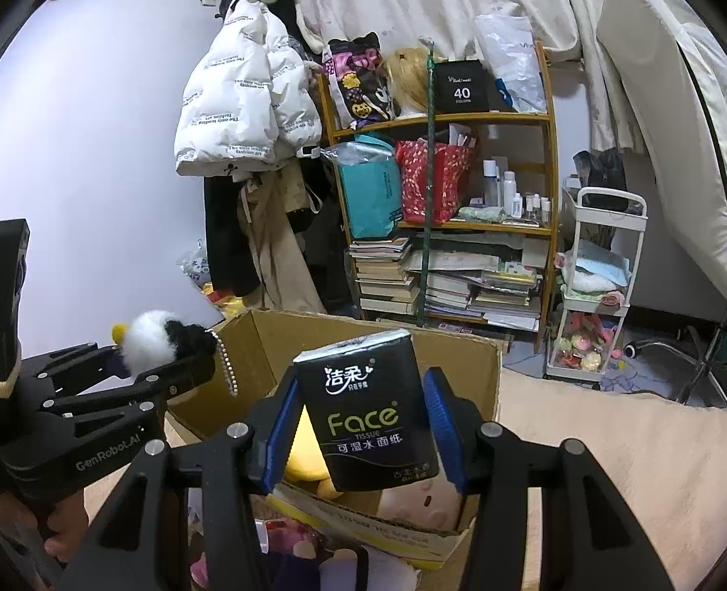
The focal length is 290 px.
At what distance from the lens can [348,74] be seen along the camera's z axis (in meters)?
0.70

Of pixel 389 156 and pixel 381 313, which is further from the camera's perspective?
pixel 381 313

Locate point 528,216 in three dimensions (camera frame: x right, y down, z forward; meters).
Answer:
(0.499, -0.242, 0.766)

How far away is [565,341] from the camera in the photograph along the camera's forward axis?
744 mm

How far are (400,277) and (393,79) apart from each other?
66.2cm

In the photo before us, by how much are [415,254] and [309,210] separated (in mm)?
430

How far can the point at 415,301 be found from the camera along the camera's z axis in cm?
101.4

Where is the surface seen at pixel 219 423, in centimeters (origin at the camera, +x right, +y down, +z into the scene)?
(-14.6, 13.0, 25.2)

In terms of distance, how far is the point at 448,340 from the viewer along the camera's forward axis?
21.2cm

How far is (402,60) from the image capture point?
673 mm

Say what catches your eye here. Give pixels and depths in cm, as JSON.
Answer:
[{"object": "black tissue pack", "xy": [366, 411], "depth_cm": 10.2}]

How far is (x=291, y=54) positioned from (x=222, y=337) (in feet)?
3.02

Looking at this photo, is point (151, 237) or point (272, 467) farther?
point (151, 237)

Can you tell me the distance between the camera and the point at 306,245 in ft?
3.67

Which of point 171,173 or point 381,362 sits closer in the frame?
point 381,362

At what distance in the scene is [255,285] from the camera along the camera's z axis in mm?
1059

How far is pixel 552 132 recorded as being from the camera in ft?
1.79

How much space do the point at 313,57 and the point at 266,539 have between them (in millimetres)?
1302
